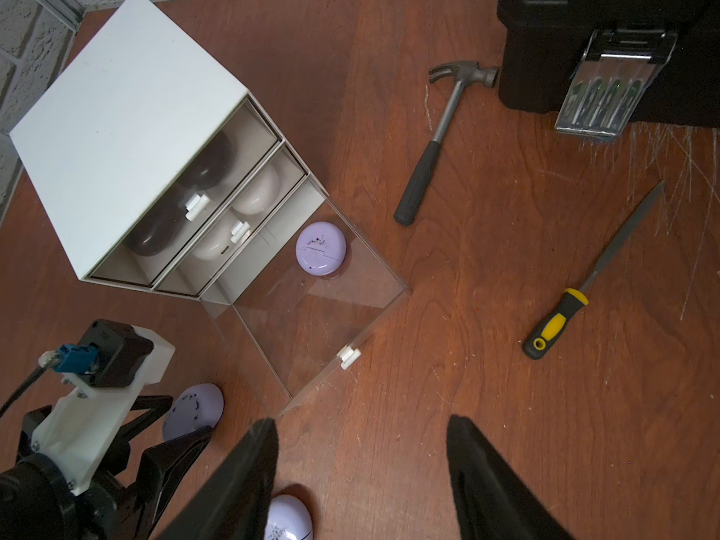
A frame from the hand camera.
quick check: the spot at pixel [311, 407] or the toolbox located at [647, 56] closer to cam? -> the toolbox located at [647, 56]
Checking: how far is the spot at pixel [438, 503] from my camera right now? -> approx. 241 millimetres
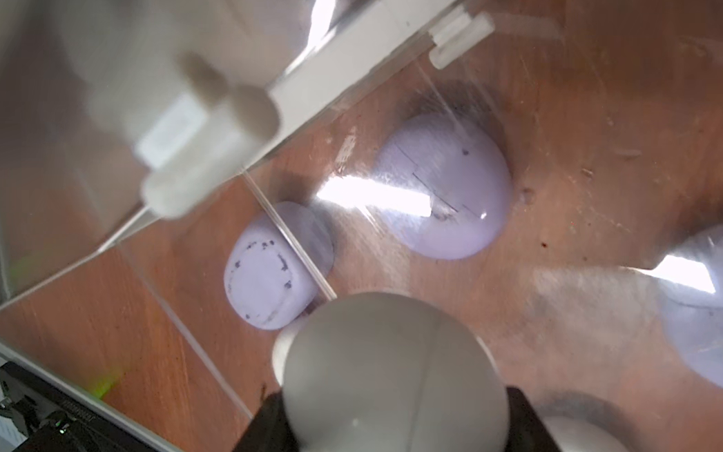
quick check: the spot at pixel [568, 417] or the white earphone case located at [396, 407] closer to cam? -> the white earphone case located at [396, 407]
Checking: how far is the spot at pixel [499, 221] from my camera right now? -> approx. 156 millimetres
